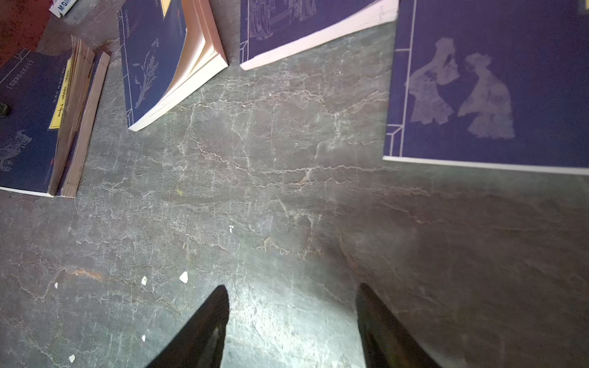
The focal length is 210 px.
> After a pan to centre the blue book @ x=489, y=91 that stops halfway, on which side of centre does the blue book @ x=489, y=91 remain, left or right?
Right
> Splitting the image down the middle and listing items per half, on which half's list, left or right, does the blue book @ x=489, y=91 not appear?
Left
